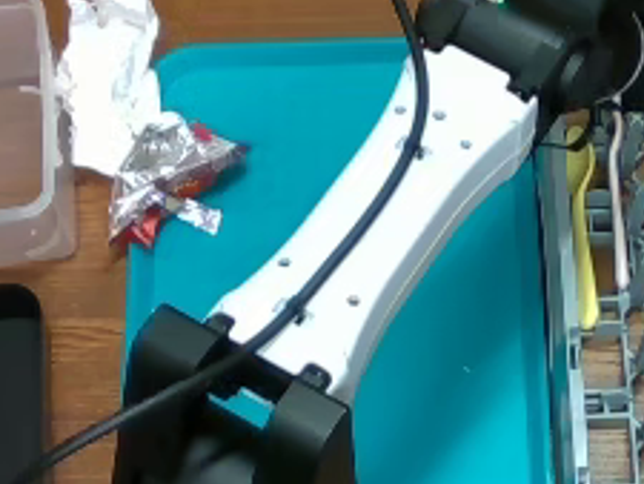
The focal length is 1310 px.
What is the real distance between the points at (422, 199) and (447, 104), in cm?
4.9
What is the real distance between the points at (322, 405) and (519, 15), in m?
0.21
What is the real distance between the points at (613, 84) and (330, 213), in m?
0.24
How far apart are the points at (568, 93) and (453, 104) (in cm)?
6.2
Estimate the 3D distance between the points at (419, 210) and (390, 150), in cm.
3.2
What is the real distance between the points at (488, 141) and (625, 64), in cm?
17.5
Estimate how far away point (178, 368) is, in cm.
51.6
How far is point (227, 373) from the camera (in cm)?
54.8
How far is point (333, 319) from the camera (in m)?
0.53
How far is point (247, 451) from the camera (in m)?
0.57
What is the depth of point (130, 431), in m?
0.54
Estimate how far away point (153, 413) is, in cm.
53.1
